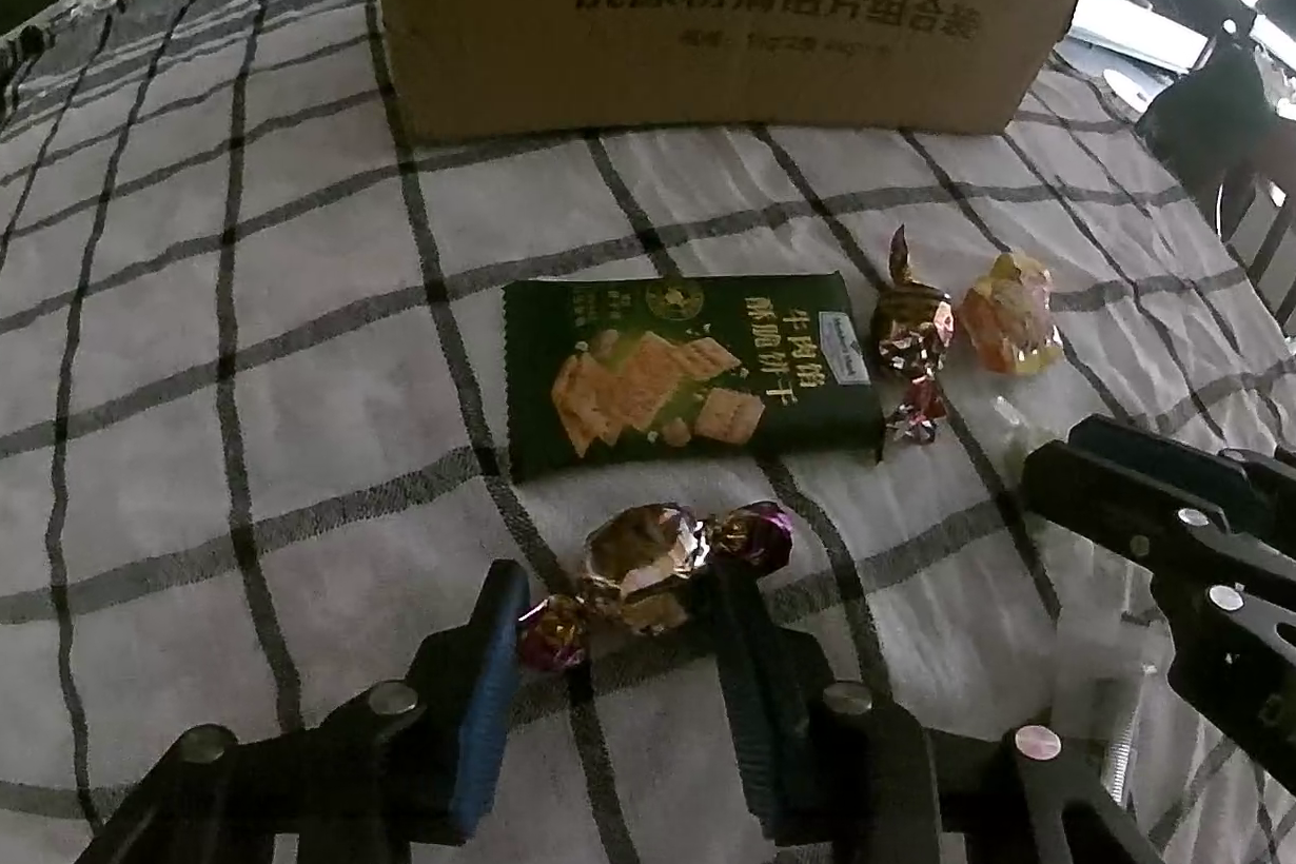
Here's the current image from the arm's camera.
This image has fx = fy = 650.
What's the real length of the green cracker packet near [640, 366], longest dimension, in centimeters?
approx. 8.3 centimeters
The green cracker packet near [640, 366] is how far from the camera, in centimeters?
approx. 14.0 centimeters
